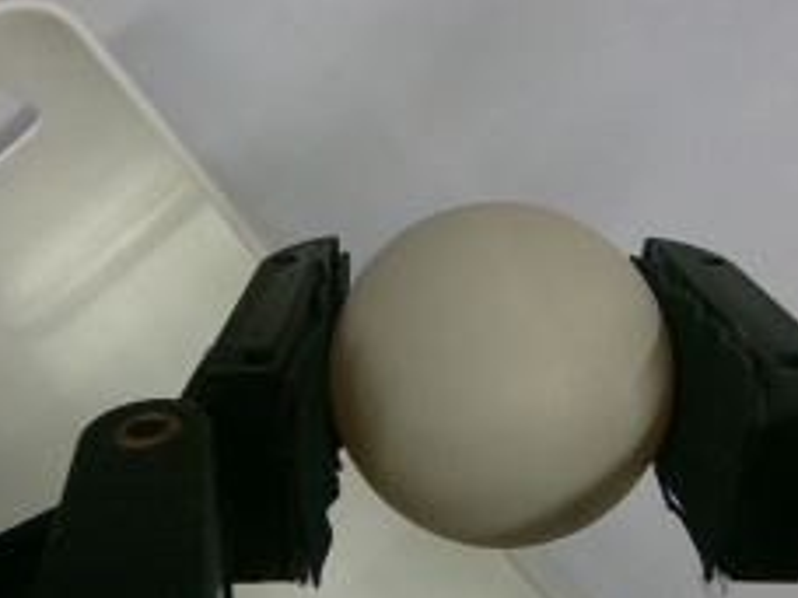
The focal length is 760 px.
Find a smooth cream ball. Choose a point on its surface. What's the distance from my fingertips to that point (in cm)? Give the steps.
Where the fingertips would meet: at (485, 327), depth ≈ 11.4 cm
Smooth cream ball: at (530, 449), depth ≈ 7.9 cm
Forward = object depth - fingertip depth = 7.9 - 11.4 = -3.5 cm
Right of the fingertips ≈ 0.2 cm
Down from the fingertips ≈ 1.1 cm
Distance = sqrt(forward^2 + right^2 + down^2) = sqrt((-3.5)^2 + 0.2^2 + 1.1^2) = 3.7 cm
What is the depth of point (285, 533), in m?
0.078
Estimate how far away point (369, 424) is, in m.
0.086
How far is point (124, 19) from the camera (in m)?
0.287
